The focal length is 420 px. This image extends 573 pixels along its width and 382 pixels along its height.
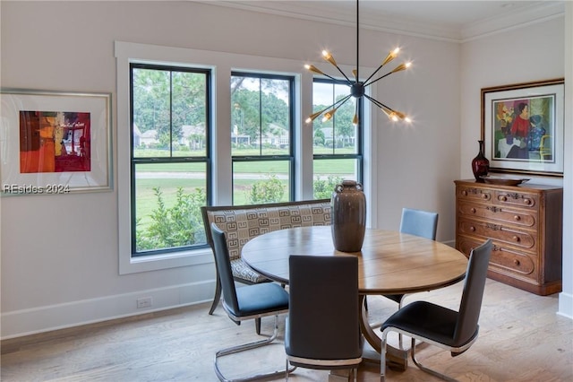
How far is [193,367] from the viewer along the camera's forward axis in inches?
109

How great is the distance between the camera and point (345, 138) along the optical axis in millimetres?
4754

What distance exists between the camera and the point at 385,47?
15.7ft

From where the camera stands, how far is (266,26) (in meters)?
4.11

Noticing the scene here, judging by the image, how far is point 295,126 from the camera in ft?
14.4

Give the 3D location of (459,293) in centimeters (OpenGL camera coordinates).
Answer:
(169, -100, -409)

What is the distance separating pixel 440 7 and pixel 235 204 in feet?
9.75

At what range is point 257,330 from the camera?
325 centimetres

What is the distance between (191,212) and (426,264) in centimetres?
237

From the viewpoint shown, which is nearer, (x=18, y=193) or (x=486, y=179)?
(x=18, y=193)

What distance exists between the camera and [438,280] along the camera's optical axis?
2111 millimetres

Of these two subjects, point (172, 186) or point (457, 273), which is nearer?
point (457, 273)

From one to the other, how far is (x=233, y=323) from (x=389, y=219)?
2.33m

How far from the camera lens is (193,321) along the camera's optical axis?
3496 mm

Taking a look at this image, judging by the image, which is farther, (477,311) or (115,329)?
(115,329)

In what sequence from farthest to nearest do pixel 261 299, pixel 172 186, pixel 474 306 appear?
1. pixel 172 186
2. pixel 261 299
3. pixel 474 306

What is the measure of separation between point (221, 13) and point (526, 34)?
3.28 meters

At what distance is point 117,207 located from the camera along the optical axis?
356 cm

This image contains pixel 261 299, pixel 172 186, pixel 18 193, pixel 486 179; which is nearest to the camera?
pixel 261 299

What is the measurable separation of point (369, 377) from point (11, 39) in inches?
137

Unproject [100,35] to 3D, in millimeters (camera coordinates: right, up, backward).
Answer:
(-1511, 1263, -3410)

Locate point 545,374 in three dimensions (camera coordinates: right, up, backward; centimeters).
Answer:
(166, -117, -269)

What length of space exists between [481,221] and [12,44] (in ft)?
15.5
